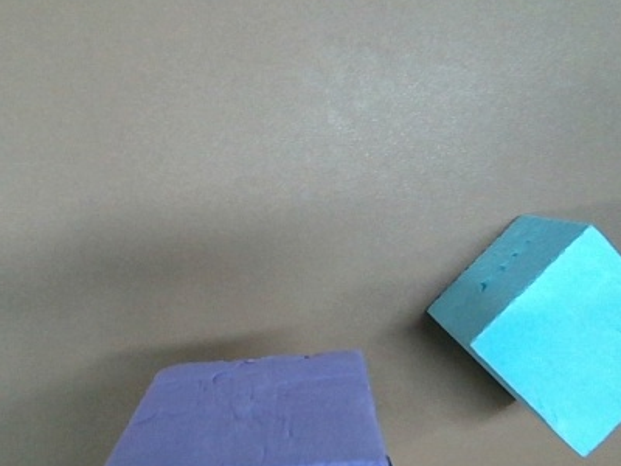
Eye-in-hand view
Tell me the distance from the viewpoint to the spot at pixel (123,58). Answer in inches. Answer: Approximately 9.6 in
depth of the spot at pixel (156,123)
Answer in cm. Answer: Approximately 24.7 cm
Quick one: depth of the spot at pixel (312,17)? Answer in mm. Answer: Approximately 248 mm
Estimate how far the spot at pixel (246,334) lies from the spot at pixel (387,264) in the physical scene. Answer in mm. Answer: Approximately 67 mm
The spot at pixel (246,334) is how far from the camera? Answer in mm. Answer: Approximately 256 mm
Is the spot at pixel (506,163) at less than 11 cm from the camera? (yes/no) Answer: No
